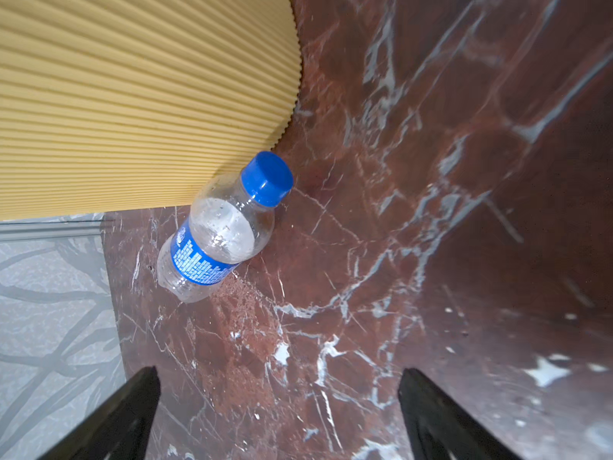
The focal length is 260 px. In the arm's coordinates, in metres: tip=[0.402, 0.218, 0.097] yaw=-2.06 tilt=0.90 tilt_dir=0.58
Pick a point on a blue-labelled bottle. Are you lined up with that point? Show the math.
Blue-labelled bottle: pixel (225, 232)
Spot straight below the gripper: (380, 314)
Offset right in the image ≈ -0.085 m
Offset up in the image ≈ 0.043 m
Image right, in the arm's axes = (cos(yaw), sin(yaw)) = (cos(-2.06), sin(-2.06)) = (-0.470, -0.883)
Image up, in the arm's axes = (-sin(yaw), cos(yaw)) = (0.883, -0.470)
Move = offset right * image right + offset up * image up = -0.085 * (-0.470, -0.883) + 0.043 * (0.883, -0.470) = (0.078, 0.055) m
Goal = tip + move = (0.402, 0.218) + (0.078, 0.055) = (0.480, 0.273) m
Length of the move = sqrt(0.078^2 + 0.055^2) = 0.095 m
Lined up (within 0.02 m)? 0.095 >= 0.02, so no
